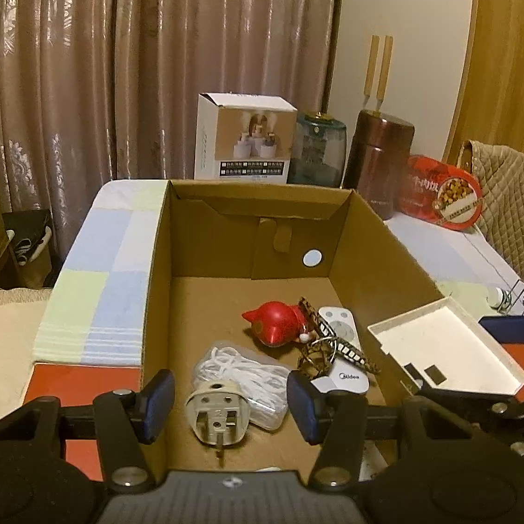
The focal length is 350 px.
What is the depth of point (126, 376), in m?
0.31
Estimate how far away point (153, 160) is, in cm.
138.3
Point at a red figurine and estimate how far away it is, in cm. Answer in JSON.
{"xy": [278, 323], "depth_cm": 32.8}
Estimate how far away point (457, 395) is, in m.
0.12
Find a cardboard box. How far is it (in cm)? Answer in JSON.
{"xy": [245, 133], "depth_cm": 49.0}
